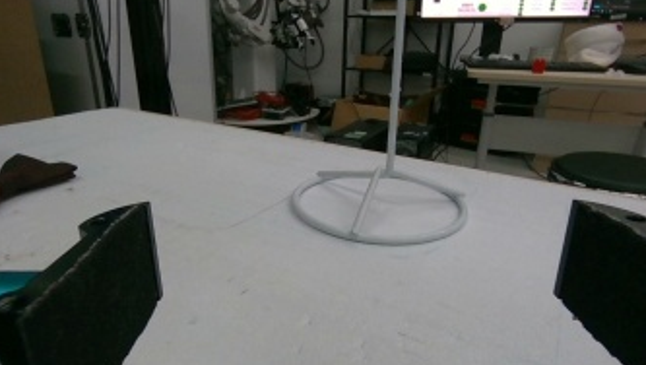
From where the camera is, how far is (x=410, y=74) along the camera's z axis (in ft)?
10.724

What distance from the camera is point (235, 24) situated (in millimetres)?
3003

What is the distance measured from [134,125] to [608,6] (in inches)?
66.75

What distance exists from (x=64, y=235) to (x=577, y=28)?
2.126 metres

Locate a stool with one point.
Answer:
(629, 175)

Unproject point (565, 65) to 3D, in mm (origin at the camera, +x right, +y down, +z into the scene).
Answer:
(807, -390, 1436)

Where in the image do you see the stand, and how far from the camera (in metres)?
(381, 202), 0.343 metres

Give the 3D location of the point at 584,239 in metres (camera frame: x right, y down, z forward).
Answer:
(0.050, 0.011, 0.081)

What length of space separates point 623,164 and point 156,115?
113.4 centimetres

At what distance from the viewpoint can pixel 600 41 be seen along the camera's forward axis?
154.4cm

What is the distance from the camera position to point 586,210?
82 mm

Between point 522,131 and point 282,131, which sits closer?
point 522,131

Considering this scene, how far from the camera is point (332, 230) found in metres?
0.288

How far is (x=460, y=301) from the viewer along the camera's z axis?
0.727 feet

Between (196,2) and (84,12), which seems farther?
(196,2)

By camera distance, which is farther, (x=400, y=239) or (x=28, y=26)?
(x=28, y=26)

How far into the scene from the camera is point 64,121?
0.596m

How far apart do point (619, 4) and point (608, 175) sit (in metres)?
0.886

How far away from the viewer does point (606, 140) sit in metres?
1.715
